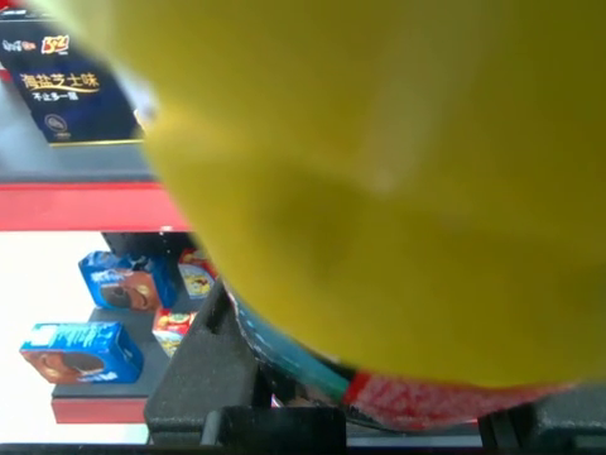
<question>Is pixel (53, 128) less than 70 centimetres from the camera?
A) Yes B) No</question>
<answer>A</answer>
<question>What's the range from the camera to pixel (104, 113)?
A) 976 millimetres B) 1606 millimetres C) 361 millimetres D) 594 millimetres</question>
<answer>C</answer>
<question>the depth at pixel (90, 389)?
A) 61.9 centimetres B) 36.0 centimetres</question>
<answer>A</answer>
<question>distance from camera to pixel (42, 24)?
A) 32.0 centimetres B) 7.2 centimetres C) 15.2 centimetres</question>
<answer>A</answer>
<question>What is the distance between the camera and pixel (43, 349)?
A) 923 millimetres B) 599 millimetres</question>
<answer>B</answer>
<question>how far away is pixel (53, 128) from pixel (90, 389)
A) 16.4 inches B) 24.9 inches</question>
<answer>A</answer>
